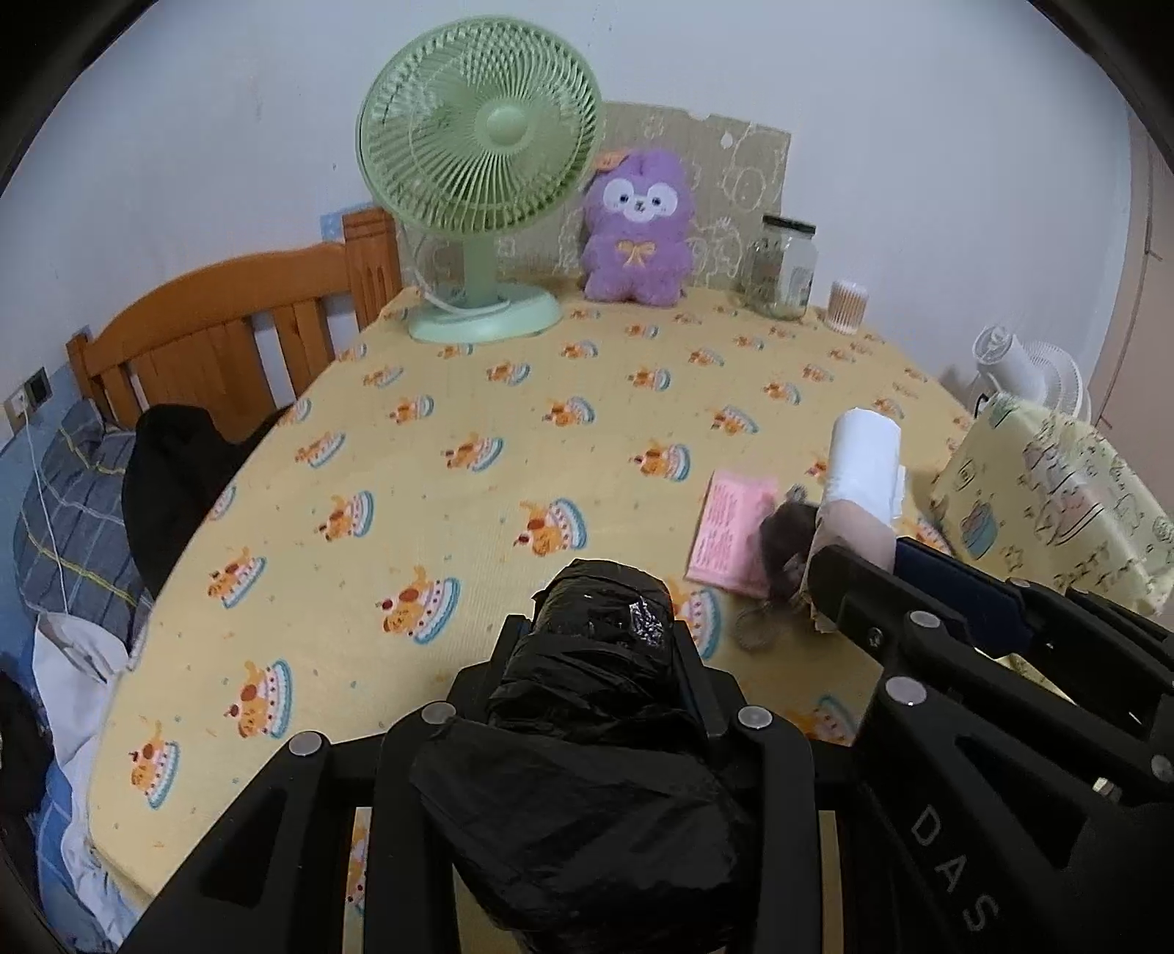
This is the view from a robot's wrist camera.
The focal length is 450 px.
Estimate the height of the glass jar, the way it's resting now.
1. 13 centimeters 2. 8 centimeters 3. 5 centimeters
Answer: 1
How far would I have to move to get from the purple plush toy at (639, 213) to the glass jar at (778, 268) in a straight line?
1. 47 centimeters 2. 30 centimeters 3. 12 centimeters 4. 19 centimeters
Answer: 4
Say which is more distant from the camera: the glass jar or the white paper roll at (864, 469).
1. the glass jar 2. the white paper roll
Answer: 1
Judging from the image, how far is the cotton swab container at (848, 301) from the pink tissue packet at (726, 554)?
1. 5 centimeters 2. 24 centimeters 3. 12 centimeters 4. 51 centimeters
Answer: 4
